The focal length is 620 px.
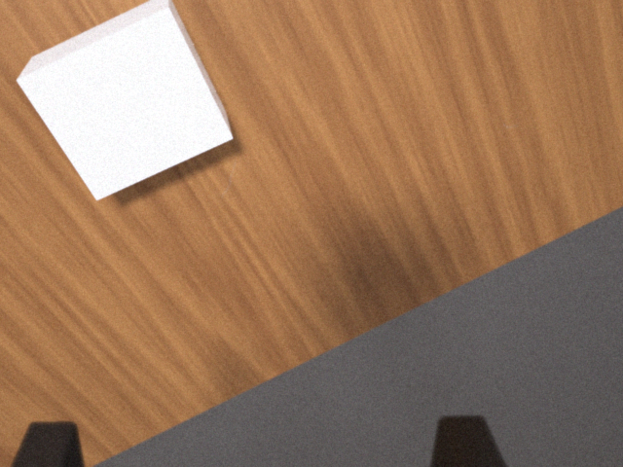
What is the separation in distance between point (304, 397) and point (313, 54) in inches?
47.94

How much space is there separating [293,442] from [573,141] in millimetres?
1284

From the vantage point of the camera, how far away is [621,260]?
1367 millimetres

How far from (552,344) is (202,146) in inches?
54.88

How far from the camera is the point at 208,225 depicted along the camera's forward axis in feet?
0.93

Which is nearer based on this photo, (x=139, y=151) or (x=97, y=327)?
(x=139, y=151)

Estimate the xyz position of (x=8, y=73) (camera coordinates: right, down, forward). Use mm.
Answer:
(-117, -62, 232)

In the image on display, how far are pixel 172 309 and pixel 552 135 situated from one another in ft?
0.66

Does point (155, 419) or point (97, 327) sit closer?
point (97, 327)

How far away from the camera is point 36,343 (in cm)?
29.8

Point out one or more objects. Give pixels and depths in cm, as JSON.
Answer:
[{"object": "block", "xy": [128, 97], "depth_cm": 21.7}]

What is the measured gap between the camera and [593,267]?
1361 millimetres

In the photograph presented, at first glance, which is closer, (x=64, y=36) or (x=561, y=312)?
(x=64, y=36)

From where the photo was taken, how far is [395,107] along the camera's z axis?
0.899ft

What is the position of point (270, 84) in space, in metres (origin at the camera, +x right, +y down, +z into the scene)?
(-0.017, -0.062, 0.257)

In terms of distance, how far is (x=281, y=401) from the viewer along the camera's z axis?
4.533ft

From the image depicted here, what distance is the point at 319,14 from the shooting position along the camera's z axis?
24.6 cm

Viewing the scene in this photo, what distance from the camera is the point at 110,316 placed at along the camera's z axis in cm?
29.9
